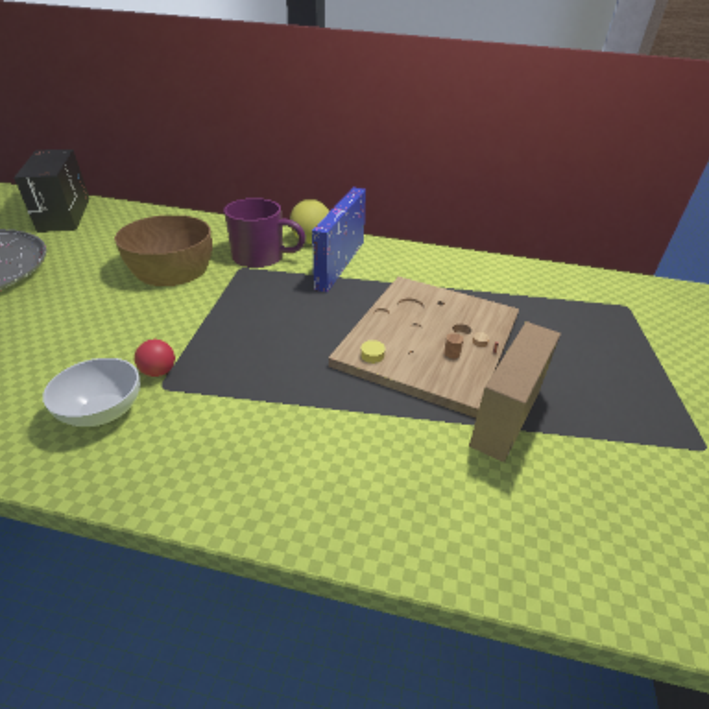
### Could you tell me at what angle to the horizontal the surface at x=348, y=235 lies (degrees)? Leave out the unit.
90

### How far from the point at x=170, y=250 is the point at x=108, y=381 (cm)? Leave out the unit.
30

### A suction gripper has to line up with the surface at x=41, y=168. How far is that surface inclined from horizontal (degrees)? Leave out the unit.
2

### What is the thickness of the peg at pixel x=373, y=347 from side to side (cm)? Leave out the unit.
3

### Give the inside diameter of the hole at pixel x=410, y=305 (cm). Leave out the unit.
4

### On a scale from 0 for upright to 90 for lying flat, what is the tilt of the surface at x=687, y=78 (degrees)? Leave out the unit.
0

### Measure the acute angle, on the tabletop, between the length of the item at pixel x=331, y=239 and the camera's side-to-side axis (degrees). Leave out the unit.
71

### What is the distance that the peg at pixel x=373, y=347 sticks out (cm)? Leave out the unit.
1

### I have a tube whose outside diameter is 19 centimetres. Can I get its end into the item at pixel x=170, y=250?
No.

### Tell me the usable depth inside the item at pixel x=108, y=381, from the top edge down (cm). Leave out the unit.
3

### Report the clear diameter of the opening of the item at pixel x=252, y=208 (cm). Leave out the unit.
7

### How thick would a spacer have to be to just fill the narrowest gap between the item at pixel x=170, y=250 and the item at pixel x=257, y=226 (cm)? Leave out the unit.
2

